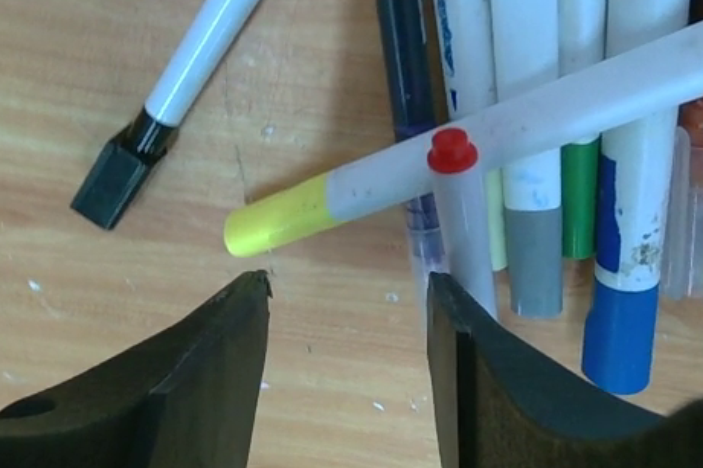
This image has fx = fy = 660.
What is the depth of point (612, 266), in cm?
15.2
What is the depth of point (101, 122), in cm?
16.4
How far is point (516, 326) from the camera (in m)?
0.180
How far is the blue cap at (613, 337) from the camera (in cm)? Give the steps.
Real size: about 1.6 cm
Edges: (585, 334), (653, 342)
Size in the image = sqrt((653 - 585)^2 + (342 - 334)^2) = 68 px
Depth = focal length * real size / size in the image = 660 * 1.6 / 68 = 15.5 cm
